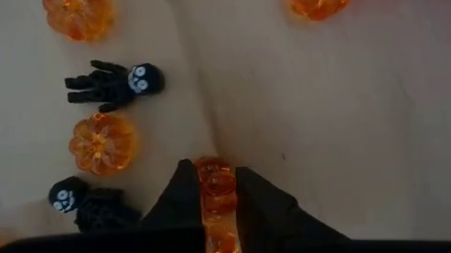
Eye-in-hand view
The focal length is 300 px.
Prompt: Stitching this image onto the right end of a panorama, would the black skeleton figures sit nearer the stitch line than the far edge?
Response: Yes

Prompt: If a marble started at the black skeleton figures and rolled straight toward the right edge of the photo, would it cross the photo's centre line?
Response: Yes

